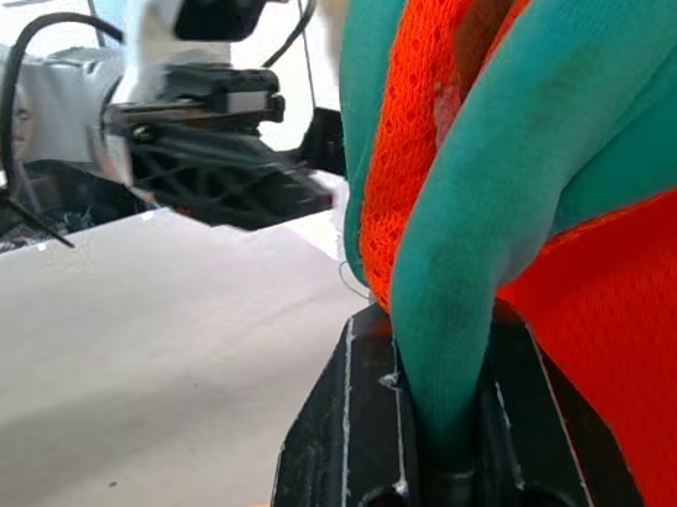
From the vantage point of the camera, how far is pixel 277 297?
1.671 ft

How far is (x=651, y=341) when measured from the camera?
3.85 inches

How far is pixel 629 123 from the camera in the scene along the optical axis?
0.068m

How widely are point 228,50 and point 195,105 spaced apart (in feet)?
0.085

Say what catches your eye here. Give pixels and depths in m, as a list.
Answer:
- teal strap (475,323): 0.064 m

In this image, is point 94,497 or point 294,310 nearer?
point 94,497

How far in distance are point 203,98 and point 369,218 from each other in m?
0.165

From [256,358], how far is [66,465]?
0.138 m

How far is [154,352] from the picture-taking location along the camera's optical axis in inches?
18.06

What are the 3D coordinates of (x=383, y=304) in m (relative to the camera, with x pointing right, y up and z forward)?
(0.006, -0.007, 0.079)

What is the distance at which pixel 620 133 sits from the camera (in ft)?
0.226

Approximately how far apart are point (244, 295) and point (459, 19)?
463 millimetres

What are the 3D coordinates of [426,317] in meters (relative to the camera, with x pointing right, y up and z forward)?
(0.010, -0.007, 0.064)

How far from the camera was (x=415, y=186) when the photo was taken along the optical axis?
0.075 metres

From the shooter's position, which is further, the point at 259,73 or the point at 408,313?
the point at 259,73

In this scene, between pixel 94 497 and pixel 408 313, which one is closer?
pixel 408 313

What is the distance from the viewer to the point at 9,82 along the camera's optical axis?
258mm

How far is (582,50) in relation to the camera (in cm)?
6.0
